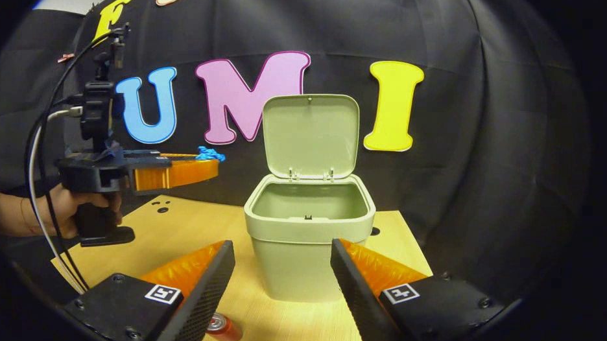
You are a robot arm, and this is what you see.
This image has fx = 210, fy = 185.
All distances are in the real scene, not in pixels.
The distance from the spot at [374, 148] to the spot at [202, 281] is 59 cm.
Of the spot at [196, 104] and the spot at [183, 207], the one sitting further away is the spot at [183, 207].
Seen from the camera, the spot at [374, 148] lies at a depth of 60 cm.
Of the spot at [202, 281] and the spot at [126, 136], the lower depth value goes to the spot at [202, 281].
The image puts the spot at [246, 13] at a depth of 42 cm.
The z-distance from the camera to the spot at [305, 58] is 48 cm.
